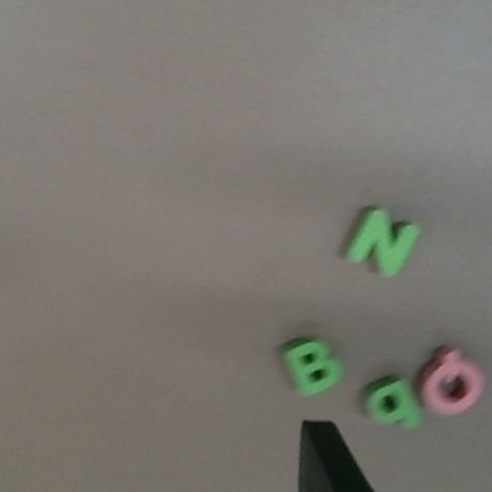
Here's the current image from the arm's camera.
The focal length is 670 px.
In camera coordinates, the small green letter at column 312, row 369 has a depth of 38 centimetres.
